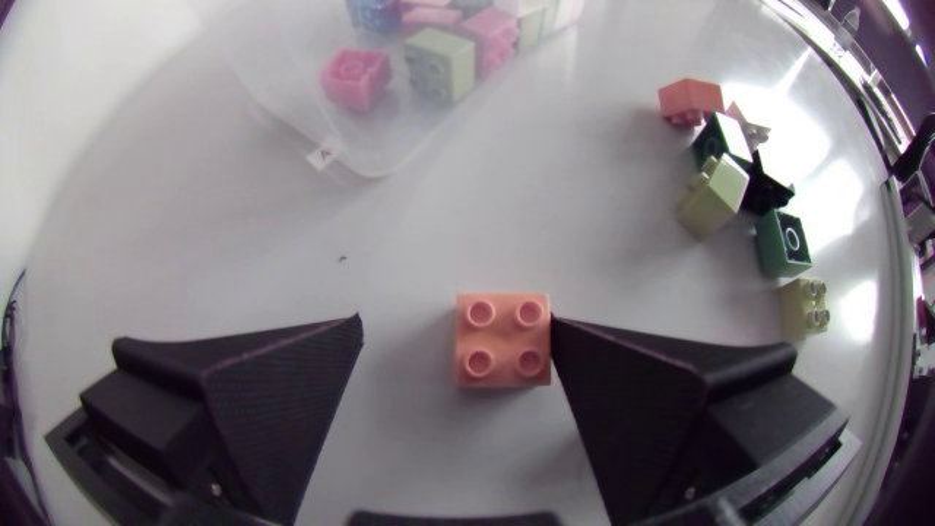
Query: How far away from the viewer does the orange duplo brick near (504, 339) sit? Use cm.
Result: 10.1 centimeters
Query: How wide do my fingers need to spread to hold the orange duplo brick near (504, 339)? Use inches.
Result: 1.2 inches
